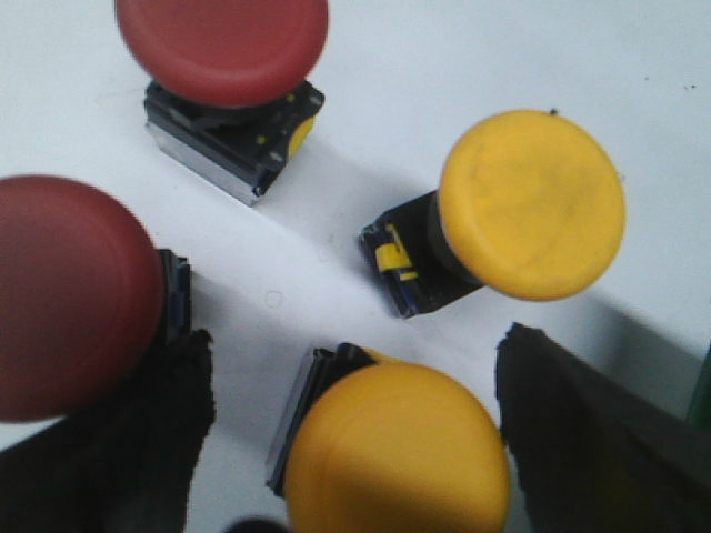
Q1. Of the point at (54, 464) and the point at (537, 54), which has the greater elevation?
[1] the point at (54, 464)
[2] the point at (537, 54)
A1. 1

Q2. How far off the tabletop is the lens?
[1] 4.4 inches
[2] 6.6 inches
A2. 2

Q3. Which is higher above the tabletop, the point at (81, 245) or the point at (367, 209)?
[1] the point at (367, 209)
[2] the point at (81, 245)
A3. 2

